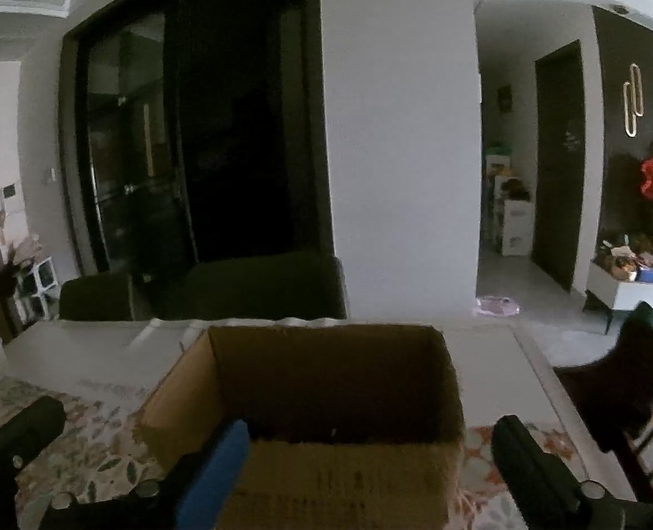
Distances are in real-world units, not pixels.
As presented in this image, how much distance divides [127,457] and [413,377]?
37.9 cm

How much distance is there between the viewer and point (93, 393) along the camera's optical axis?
0.481 m

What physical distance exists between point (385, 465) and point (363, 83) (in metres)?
1.303

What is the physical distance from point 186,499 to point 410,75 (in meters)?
1.378

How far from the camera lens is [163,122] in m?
1.467

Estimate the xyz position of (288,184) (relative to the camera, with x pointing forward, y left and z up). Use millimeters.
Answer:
(1506, 171, 361)

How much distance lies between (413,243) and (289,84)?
2.869ft

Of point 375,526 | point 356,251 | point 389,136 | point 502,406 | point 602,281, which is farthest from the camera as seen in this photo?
point 602,281

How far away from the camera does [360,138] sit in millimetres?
1254

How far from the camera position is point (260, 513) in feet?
0.702

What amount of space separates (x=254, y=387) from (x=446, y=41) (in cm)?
135.0

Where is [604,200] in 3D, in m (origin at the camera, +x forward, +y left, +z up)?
(1.740, -1.834, 0.535)

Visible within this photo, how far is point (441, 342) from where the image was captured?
269mm

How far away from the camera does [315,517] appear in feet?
0.666

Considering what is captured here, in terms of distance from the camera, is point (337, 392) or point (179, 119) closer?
point (337, 392)

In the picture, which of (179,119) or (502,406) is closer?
(502,406)

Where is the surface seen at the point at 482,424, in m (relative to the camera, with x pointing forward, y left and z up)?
(0.345, -0.183, -0.186)

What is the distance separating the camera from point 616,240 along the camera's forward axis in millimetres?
1755

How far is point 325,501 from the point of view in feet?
0.630

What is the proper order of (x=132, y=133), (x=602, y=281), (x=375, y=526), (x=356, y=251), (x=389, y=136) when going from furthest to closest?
(x=602, y=281), (x=132, y=133), (x=356, y=251), (x=389, y=136), (x=375, y=526)

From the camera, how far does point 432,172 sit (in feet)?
4.114

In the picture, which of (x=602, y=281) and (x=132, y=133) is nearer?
(x=132, y=133)

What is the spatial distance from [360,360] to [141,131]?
1747mm
